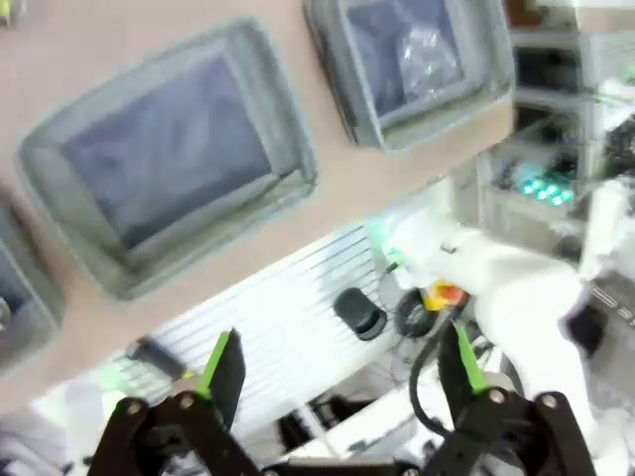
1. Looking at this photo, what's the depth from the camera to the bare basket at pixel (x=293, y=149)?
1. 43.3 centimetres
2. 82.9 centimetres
1.
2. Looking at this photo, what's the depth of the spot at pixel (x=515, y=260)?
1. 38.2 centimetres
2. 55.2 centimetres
2.
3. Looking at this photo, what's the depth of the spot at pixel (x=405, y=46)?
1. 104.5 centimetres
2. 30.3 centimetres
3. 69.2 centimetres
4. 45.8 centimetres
4.
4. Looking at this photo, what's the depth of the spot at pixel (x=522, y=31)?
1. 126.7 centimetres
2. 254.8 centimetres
1.
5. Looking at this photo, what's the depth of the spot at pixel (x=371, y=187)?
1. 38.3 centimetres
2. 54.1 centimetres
2.
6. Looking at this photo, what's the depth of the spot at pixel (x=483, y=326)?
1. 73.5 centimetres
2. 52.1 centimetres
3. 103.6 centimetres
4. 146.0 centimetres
2.
